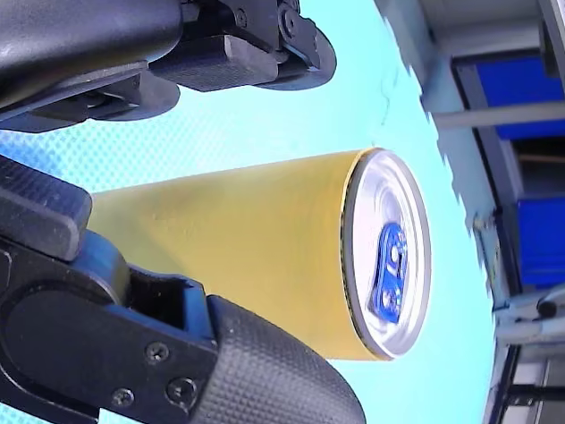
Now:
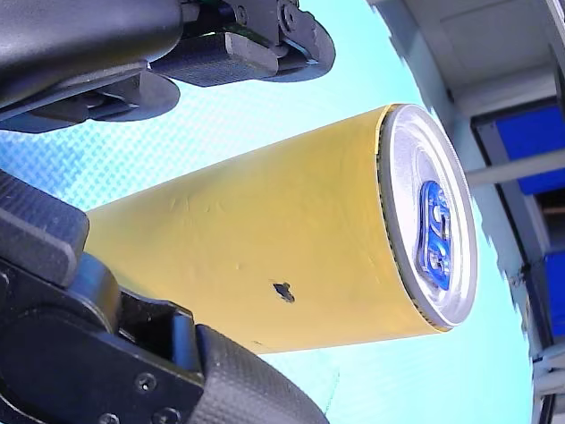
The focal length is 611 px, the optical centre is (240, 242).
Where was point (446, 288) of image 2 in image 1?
[395, 321]
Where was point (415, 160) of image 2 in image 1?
[379, 204]
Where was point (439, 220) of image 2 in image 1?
[395, 259]
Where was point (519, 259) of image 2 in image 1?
[491, 202]
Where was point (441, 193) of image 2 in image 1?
[400, 232]
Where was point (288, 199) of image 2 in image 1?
[258, 238]
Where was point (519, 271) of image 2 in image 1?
[491, 214]
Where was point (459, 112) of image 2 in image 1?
[439, 51]
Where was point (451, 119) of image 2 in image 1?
[431, 58]
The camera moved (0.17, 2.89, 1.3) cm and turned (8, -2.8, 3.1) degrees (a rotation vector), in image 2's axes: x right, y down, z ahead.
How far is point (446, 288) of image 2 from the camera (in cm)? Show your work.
Match in image 1: (395, 321)
Lens distortion: too large to triangulate
Depth by eye ≈ 13.5 cm
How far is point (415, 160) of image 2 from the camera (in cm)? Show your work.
Match in image 1: (379, 204)
Lens distortion: too large to triangulate
Depth by eye ≈ 13.7 cm
